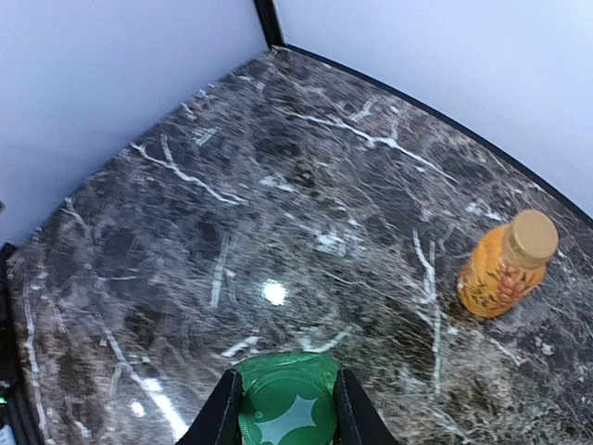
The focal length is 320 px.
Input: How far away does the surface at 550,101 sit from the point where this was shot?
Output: 0.260 m
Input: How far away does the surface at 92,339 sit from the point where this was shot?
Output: 0.332 m
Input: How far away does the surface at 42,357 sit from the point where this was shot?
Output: 0.331 m
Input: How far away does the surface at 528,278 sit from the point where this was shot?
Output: 0.187 m
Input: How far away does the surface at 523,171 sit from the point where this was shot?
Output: 0.336 m
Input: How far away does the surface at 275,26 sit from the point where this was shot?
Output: 0.583 m
